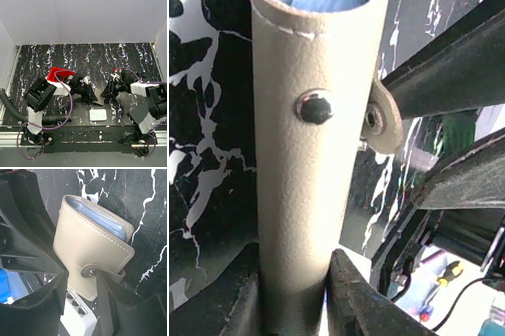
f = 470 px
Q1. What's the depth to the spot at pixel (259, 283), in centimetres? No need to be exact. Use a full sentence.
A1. The camera's distance to the spot at pixel (259, 283) comes out to 12 centimeters.

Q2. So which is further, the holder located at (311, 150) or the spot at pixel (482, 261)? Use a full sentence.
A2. Of the holder located at (311, 150) and the spot at pixel (482, 261), the more distant from the viewpoint is the spot at pixel (482, 261).

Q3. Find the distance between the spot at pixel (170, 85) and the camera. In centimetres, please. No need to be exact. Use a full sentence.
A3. Measured from the camera, the spot at pixel (170, 85) is 10 centimeters away.

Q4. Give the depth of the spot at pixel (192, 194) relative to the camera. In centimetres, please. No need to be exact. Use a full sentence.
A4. Measured from the camera, the spot at pixel (192, 194) is 12 centimeters away.

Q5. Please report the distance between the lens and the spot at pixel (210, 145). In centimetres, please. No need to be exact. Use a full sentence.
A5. Looking through the camera, the spot at pixel (210, 145) is about 12 centimeters away.

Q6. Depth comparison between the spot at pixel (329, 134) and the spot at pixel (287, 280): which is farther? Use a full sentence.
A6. Of the pair the spot at pixel (329, 134) and the spot at pixel (287, 280), the one farther out is the spot at pixel (287, 280).

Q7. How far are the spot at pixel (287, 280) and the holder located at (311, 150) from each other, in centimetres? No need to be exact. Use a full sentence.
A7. Taking depth into account, the spot at pixel (287, 280) and the holder located at (311, 150) are 4 centimeters apart.

